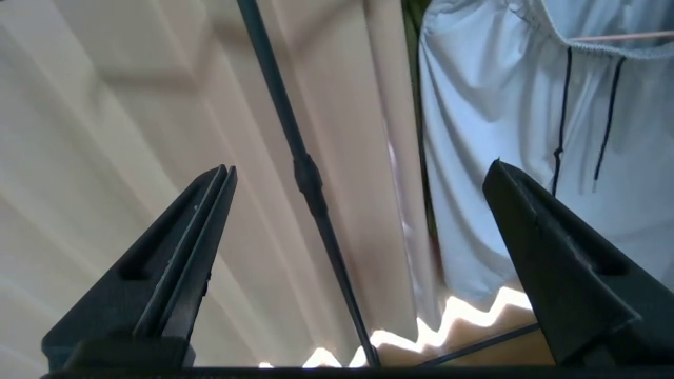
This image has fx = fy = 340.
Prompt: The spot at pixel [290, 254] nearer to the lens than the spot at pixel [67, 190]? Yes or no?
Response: no

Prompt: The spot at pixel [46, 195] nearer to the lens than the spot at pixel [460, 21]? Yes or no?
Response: no

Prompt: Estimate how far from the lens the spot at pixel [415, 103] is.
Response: 65.8 centimeters

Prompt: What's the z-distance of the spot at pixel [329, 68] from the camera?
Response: 60.6 centimeters

